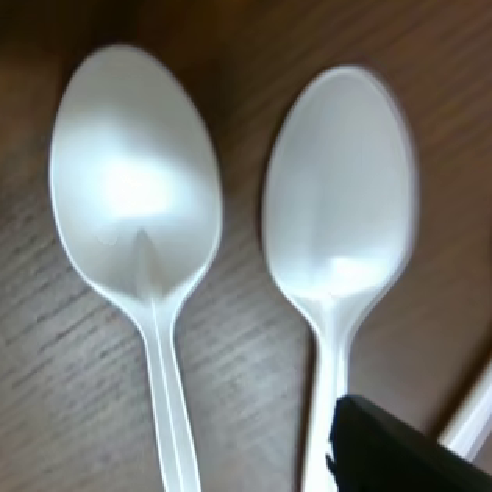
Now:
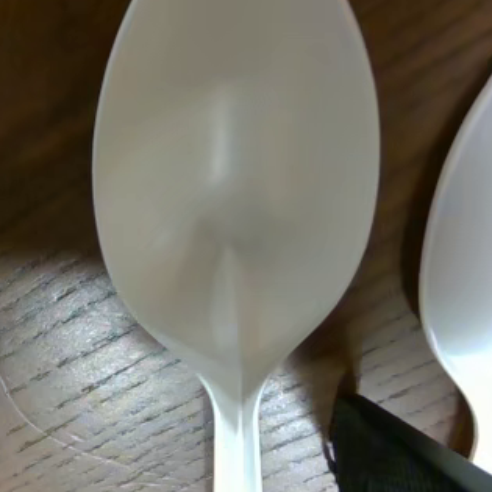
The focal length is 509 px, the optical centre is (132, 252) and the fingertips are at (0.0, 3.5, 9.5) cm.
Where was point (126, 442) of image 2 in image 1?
[89, 373]
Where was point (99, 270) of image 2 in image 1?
[60, 252]
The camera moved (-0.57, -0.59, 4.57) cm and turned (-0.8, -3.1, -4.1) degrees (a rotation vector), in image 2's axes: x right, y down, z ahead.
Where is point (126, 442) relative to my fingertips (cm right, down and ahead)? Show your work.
Match in image 1: (89, 373)
Lens distortion: small
Without the rotation = (89, 373) rotated by (0.8, 3.1, 4.1) degrees = (108, 363)
Disparity in y = 363 − 442 = -79 px
Pixels from centre = 363 − 252 = 111 px
Depth = (focal length × move down − pixels from centre × move ahead) ÷ disparity = (509 × (-0.59) − 111 × 4.57) ÷ (-79) = (-300.31 − 507.27) ÷ (-79) = -807.58 ÷ (-79) = 10.2 cm
Right of the camera = (x − centre x) × depth ÷ focal length = (126 − 132) × 10.2 ÷ 509 = -0.1 cm
Down from the camera = (y − centre y) × depth ÷ focal length = (442 − 252) × 10.2 ÷ 509 = 3.8 cm
From the fingertips = (right, down, depth) − fingertips = (-0.1, 3.8, 10.2) − (0.0, 3.5, 9.5) = (-0.1, 0.3, 0.7) cm
Between the fingers? maybe
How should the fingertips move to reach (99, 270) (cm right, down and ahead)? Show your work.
Match in image 1: (60, 252)
Lens distortion: small
Without the rotation = (60, 252) rotated by (0.8, 3.1, 4.1) degrees = (88, 241)
Disparity in y = 241 − 270 = -29 px
Pixels from centre = 241 − 252 = -11 px
Depth = (focal length × move down − pixels from centre × move ahead) ÷ disparity = (509 × (-0.59) − (-11) × 4.57) ÷ (-29) = (-300.31 − (-50.27)) ÷ (-29) = -250.04 ÷ (-29) = 8.6 cm
Right of the camera = (x − centre x) × depth ÷ focal length = (99 − 132) × 8.6 ÷ 509 = -0.6 cm
Down from the camera = (y − centre y) × depth ÷ focal length = (270 − 252) × 8.6 ÷ 509 = 0.3 cm
From the fingertips = (right, down, depth) − fingertips = (-0.6, 0.3, 8.6) − (0.0, 3.5, 9.5) = (-0.6, -3.2, -0.9) cm
Between the fingers? no
